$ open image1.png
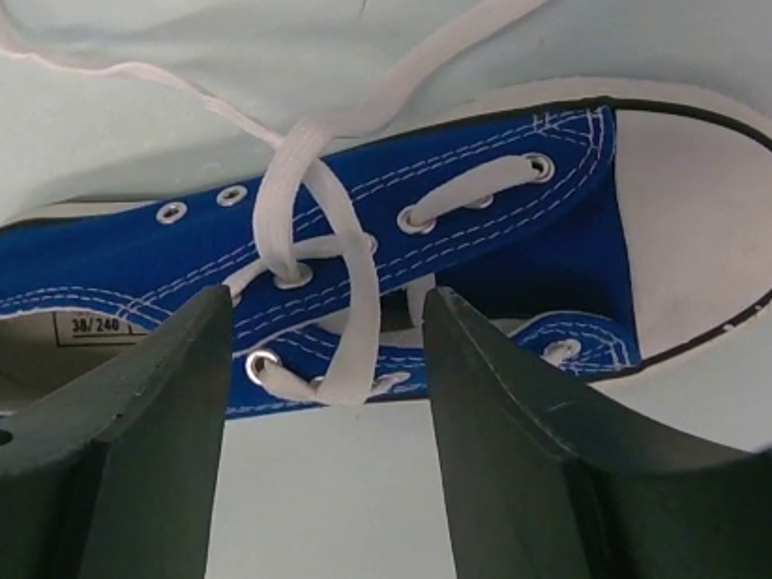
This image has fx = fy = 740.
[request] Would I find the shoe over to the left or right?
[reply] right
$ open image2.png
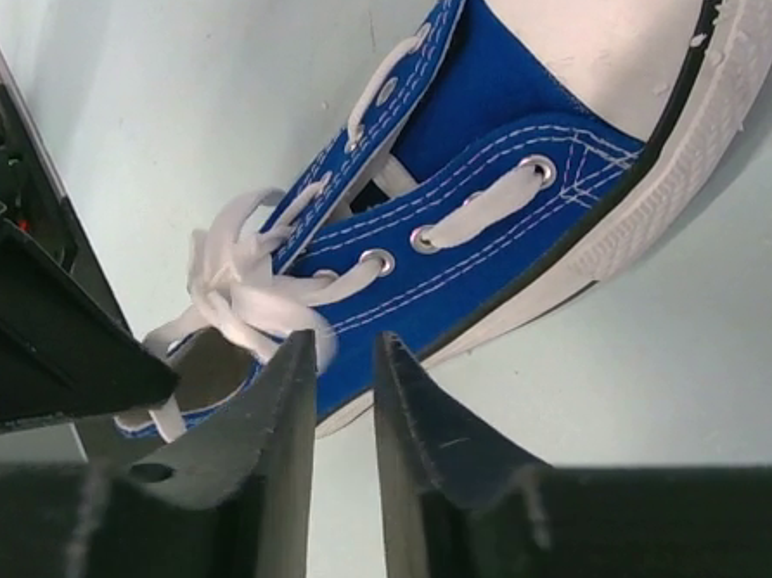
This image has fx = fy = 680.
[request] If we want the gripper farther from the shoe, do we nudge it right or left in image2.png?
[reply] left
